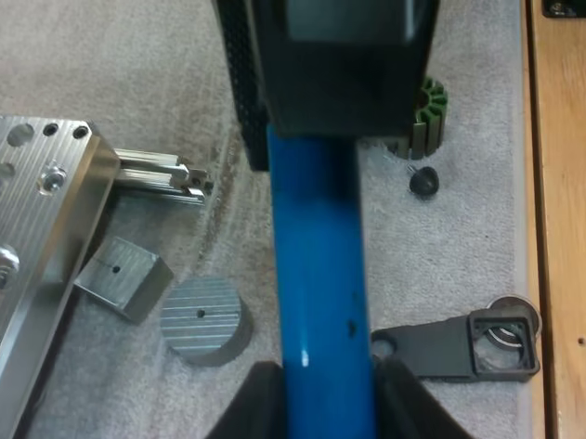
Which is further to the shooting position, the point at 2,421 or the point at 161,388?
the point at 161,388

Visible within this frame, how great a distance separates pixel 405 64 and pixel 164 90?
400 millimetres

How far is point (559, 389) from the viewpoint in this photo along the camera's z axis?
1.006ft

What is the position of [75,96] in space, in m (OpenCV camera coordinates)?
(-0.174, -0.098, 0.463)

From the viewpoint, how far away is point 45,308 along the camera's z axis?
0.335 metres

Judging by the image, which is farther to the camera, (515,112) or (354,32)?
(515,112)

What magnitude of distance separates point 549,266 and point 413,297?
8.3 cm

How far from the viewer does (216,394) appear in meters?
0.334

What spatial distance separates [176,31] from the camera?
48.0 centimetres

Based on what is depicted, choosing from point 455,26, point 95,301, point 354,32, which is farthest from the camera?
point 455,26

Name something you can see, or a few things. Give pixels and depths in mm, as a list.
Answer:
- cylinder (320, 303): 88 mm

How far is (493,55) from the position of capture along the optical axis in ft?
1.372

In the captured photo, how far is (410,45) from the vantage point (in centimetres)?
7.7

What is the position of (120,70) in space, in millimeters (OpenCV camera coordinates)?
(-141, -122, 470)

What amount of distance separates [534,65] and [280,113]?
38.7cm

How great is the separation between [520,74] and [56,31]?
1.266 feet

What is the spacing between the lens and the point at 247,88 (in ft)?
0.427

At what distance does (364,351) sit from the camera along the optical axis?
0.295 feet
